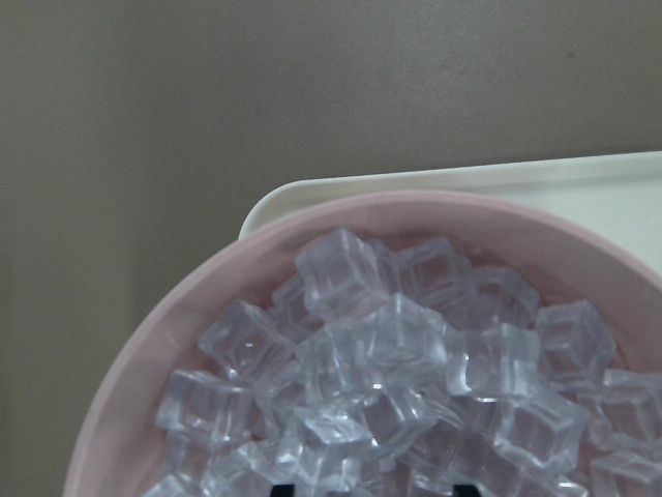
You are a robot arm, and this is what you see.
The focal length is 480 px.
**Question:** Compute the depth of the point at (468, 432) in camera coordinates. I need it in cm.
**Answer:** 17.3 centimeters.

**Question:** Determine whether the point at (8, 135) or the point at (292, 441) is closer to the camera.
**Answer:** The point at (292, 441).

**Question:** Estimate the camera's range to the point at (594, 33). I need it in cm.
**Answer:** 24.2 centimeters.

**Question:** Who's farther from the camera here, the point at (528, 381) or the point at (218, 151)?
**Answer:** The point at (218, 151).

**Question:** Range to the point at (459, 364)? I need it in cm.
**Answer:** 15.8 centimeters.

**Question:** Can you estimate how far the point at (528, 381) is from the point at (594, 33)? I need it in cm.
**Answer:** 18.9 centimeters.

